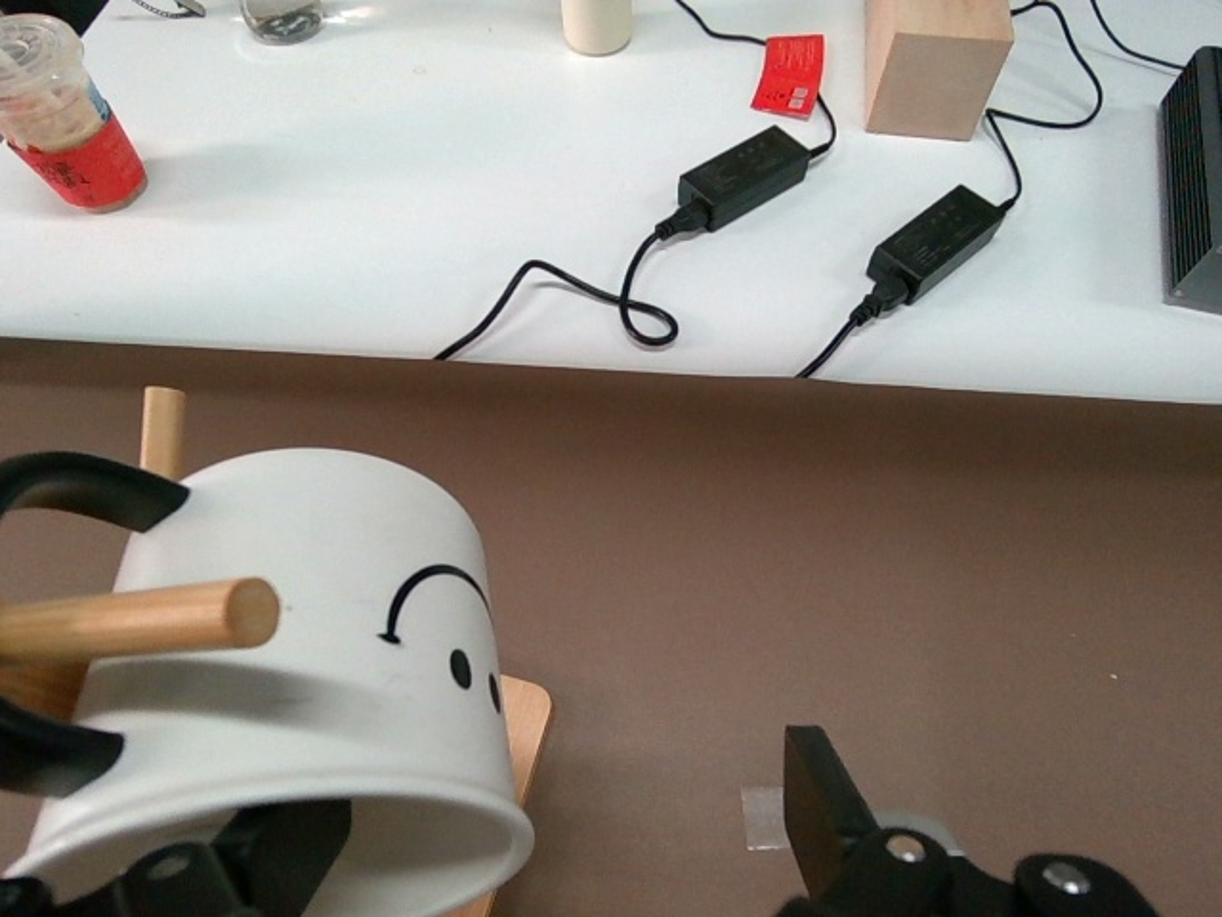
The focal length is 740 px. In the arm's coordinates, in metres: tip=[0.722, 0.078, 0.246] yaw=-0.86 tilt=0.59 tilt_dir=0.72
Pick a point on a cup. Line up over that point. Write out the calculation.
Cup: at (323, 652)
Where the gripper would land: (608, 815)
Offset right in the image ≈ -0.043 m
Offset up in the image ≈ 0.012 m
Image right, in the arm's axes = (cos(yaw), sin(yaw)) = (cos(-0.86), sin(-0.86)) = (0.652, -0.758)
Image up, in the arm's axes = (-sin(yaw), cos(yaw)) = (0.758, 0.652)
Move = offset right · image right + offset up · image up = -0.043 · (0.652, -0.758) + 0.012 · (0.758, 0.652) = (-0.019, 0.040) m
Goal = tip + move = (0.722, 0.078) + (-0.019, 0.040) = (0.703, 0.118) m
Length of the move = √((-0.019)² + 0.040²) = 0.044 m
Lined up already (within 0.02 m)? 0.044 ≥ 0.02, so no
